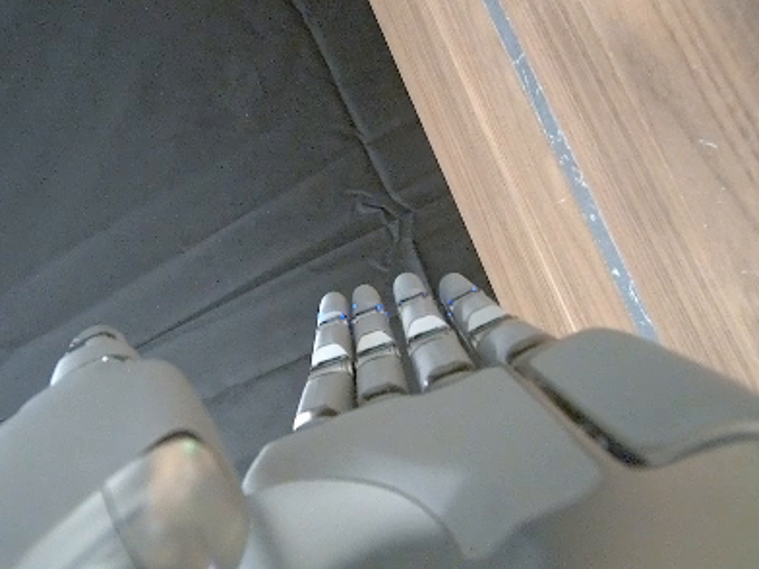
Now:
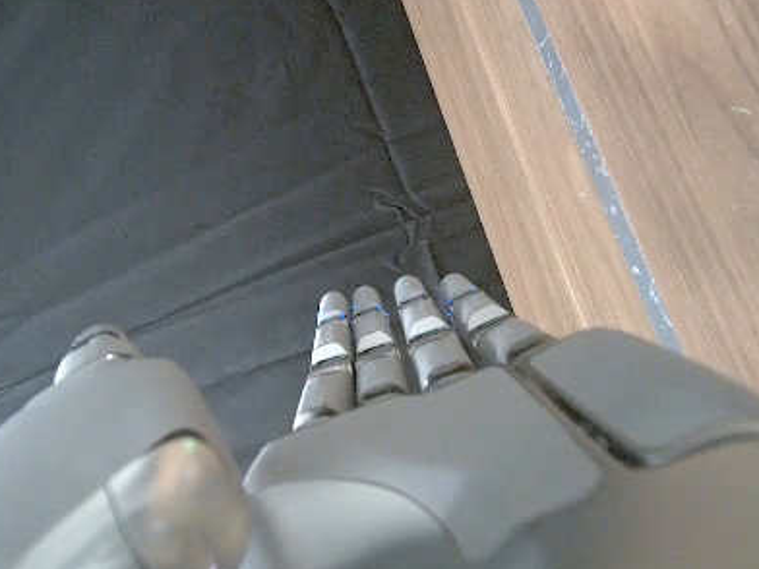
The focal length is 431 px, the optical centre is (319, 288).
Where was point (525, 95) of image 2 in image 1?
[502, 105]
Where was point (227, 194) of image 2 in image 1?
[209, 207]
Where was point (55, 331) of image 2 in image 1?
[45, 359]
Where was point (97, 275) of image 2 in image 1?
[84, 299]
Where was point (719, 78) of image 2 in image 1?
[687, 114]
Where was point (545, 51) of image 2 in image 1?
[520, 67]
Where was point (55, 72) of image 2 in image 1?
[16, 91]
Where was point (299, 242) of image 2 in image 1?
[286, 250]
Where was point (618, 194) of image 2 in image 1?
[596, 204]
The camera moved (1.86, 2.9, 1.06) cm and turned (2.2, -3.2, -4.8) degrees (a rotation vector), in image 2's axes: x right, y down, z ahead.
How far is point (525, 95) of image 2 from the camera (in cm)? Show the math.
In image 1: (502, 105)
Lens distortion: small, but non-square pixels can throw off triangulation
Depth ~ 33.8 cm
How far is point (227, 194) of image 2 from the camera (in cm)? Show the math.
In image 1: (209, 207)
Lens distortion: small, but non-square pixels can throw off triangulation
Depth ~ 60.8 cm
